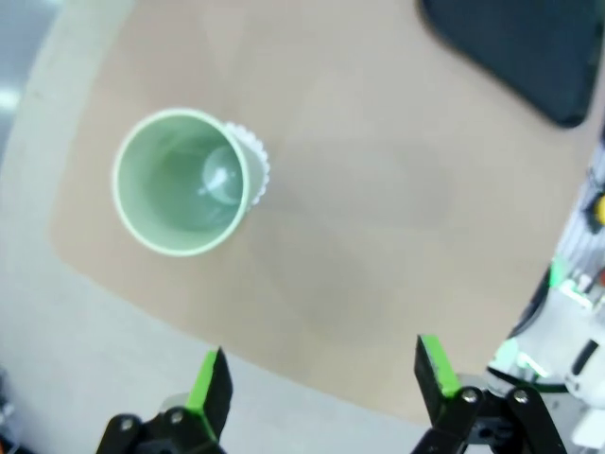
Input: Range to point (33, 178)? [metres]
Output: 1.194 metres
Input: Which is closest to the camera between point (25, 374) and point (479, 291)?
Output: point (479, 291)
Input: How far from point (204, 42) is point (281, 426)? [metres]
Output: 1.528 metres
Input: Tell me the distance from the viewpoint to point (158, 337). [metres]
Output: 1.318 metres
Input: How far is point (281, 426) from me, looking through this camera? [metres]
Output: 1.400 metres
Input: Does point (556, 321) or point (204, 42) sit farther from the camera?
Output: point (556, 321)
